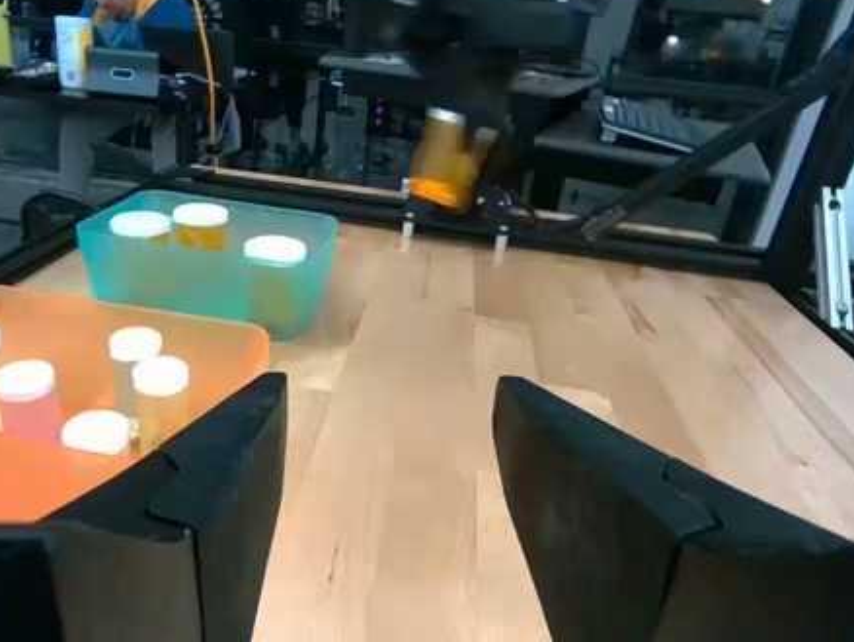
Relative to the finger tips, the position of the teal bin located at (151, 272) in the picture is higher.
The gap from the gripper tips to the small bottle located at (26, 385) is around 24.1 cm.
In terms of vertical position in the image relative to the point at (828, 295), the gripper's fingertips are further down.
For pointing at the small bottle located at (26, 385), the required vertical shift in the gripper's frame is down.
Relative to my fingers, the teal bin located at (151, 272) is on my left.
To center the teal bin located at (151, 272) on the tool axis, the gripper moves 15.1 cm to the left and 8.8 cm down.
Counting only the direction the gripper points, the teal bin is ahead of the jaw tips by 35.4 cm.
